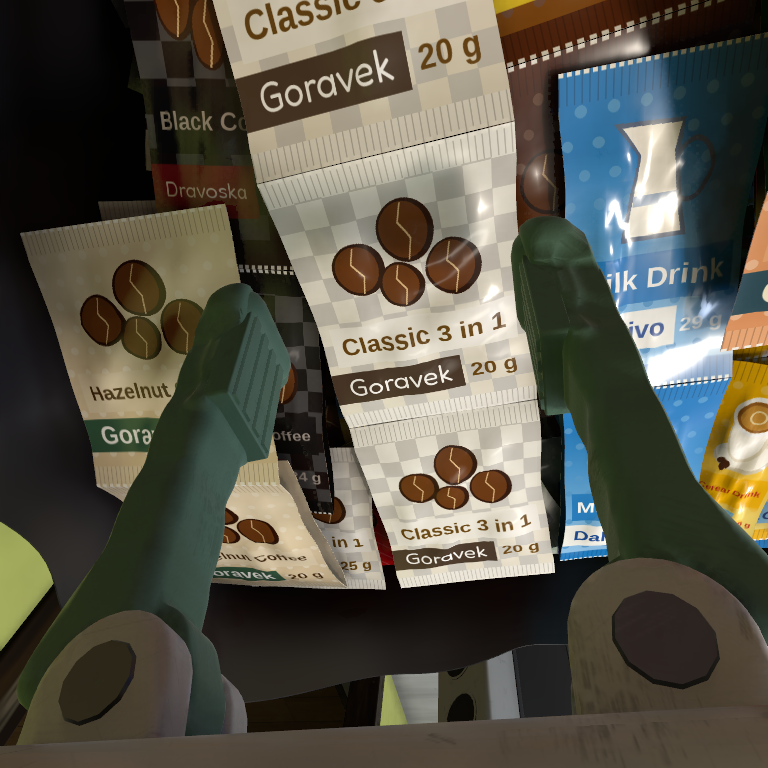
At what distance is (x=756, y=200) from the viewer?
16.4cm

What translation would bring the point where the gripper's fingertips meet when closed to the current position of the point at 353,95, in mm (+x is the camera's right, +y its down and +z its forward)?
(-10, -61, 12)

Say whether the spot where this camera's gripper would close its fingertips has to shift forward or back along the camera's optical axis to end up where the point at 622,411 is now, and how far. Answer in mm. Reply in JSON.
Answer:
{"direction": "back", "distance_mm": 57}

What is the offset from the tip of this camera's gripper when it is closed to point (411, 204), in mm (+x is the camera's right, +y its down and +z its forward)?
(6, -35, 25)

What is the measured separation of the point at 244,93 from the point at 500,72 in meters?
0.072

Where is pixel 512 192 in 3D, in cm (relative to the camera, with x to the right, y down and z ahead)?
(3.8, -5.7, 15.6)

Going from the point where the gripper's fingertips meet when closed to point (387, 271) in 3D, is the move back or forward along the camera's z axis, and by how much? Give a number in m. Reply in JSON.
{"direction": "forward", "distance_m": 0.036}

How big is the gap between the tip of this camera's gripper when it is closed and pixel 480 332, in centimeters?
5.6

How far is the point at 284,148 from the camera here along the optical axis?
15.3cm

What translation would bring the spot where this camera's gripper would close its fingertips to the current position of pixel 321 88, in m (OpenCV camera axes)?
(-0.019, -0.063, 0.013)

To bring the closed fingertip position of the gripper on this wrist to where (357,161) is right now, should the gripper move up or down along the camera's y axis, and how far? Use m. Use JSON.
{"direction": "up", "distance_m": 0.044}

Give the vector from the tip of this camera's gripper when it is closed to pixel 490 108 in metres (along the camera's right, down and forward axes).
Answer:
(0.027, -0.055, 0.008)

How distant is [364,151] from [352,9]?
0.034 metres

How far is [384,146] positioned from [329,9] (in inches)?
1.44

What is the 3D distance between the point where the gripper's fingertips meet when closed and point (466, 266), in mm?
47

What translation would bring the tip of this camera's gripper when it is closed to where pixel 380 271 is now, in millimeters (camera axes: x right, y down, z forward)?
(-3, -17, 37)

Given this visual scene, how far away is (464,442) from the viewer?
211 millimetres

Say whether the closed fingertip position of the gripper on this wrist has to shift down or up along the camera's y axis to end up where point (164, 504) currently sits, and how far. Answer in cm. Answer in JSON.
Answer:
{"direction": "down", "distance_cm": 4.0}

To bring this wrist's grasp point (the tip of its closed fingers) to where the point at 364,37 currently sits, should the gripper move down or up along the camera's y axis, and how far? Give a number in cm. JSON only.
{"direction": "up", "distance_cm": 7.2}

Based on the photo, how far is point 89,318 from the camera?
19.0 cm
